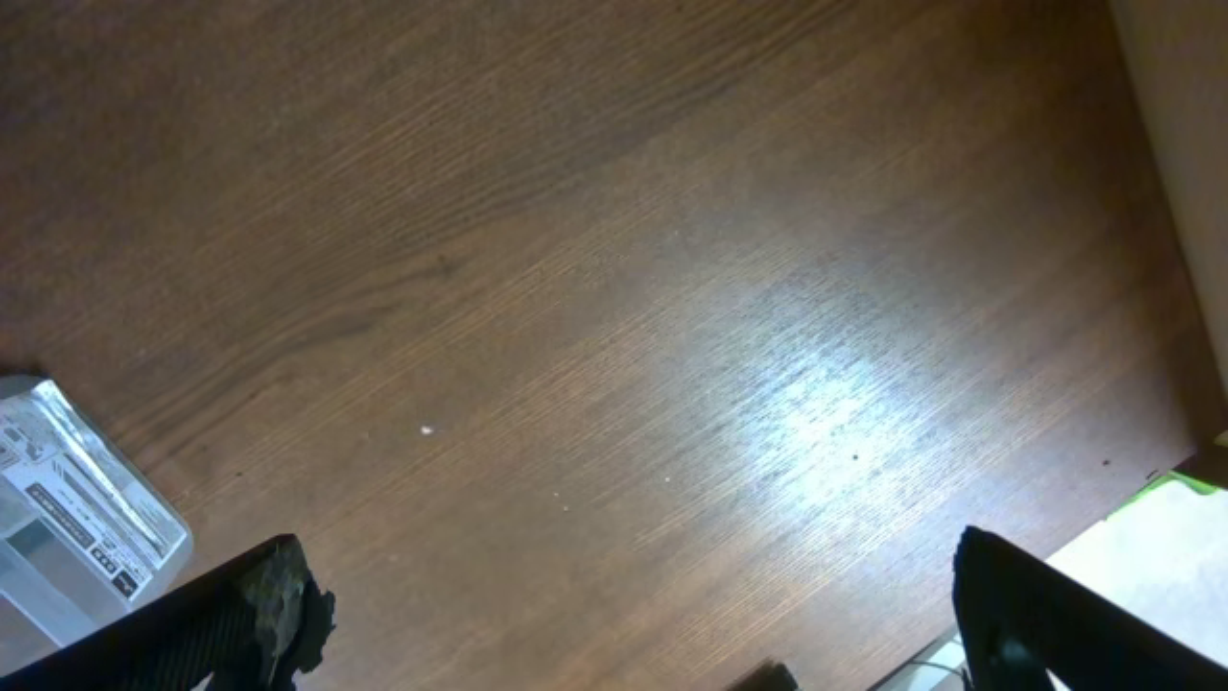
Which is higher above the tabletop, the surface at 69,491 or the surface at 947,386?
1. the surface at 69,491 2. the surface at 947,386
1.
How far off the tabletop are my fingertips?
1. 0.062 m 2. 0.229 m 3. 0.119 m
2.
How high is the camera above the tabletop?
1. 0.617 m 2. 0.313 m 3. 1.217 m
2.
